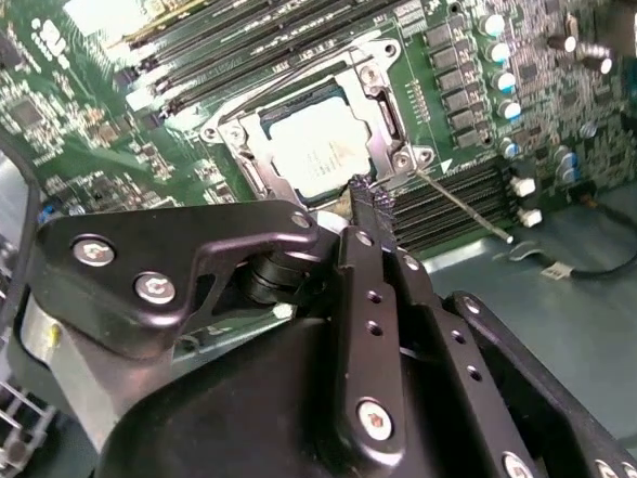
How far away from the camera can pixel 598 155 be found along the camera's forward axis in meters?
0.22

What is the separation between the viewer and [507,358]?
100mm

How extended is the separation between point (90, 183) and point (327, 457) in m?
0.21

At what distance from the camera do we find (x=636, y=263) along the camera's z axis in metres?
0.19

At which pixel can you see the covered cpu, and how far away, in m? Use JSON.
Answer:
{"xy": [313, 143], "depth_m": 0.208}

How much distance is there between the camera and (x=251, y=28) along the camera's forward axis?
186 millimetres

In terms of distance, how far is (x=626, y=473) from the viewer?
0.255 feet

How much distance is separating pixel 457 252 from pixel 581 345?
8.9 cm

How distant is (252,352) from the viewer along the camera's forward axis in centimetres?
7.4

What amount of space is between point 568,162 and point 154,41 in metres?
0.21

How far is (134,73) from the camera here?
0.635 feet

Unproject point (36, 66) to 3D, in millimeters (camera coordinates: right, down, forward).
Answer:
(-127, -78, 194)

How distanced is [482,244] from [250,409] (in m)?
0.21

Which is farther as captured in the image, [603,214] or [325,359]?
[603,214]

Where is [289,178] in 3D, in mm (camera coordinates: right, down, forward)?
(-14, -31, 218)

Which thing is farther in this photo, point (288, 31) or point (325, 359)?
point (288, 31)

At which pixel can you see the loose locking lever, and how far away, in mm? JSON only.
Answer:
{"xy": [459, 203], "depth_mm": 233}

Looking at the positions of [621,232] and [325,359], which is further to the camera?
[621,232]

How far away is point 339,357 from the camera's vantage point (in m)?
0.07
